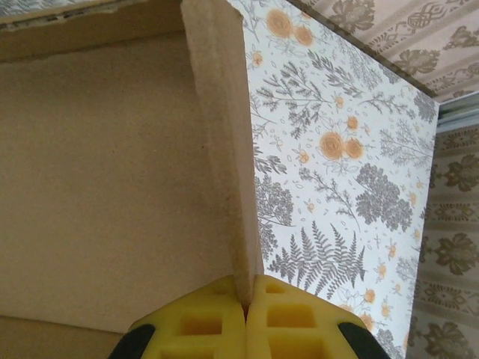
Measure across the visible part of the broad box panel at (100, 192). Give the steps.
Actual span: about 13.8 cm
Endpoints: (78, 52), (122, 331)
Apparent span = sqrt((122 - 78)^2 + (331 - 52)^2) = 282 px
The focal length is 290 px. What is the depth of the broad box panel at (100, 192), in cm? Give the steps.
Distance = focal length * actual span / apparent span = 290 * 13.8 / 282 = 14.2 cm
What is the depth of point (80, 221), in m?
0.15
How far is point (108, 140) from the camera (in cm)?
13.3
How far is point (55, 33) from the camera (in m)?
0.10
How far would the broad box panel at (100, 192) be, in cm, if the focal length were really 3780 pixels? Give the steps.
Distance = focal length * actual span / apparent span = 3780 * 13.8 / 282 = 185.0 cm
